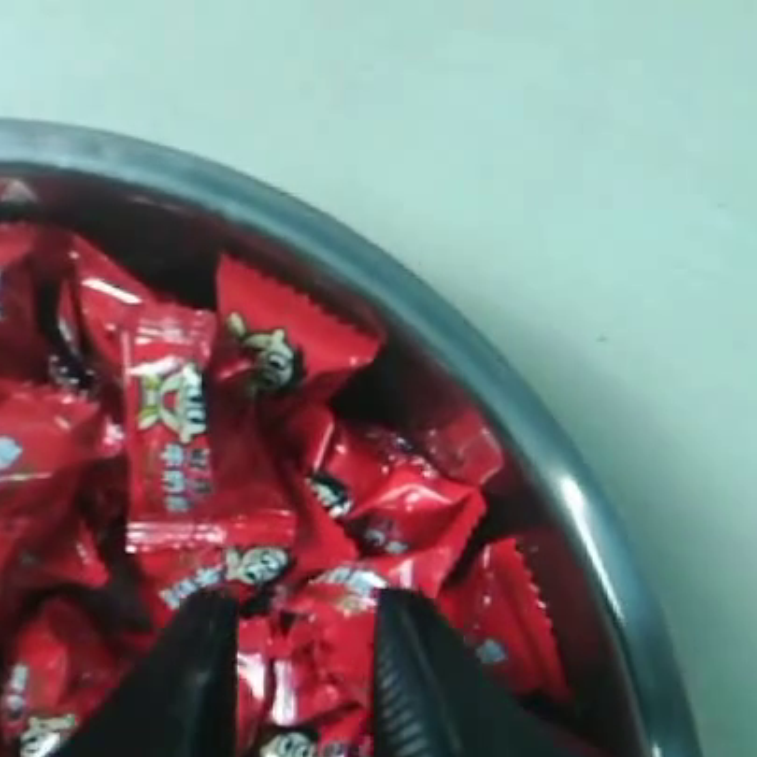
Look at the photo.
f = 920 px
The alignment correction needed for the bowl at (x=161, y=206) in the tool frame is 1 in to the left and 2 in up.
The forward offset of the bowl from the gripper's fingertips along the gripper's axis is 2 in.
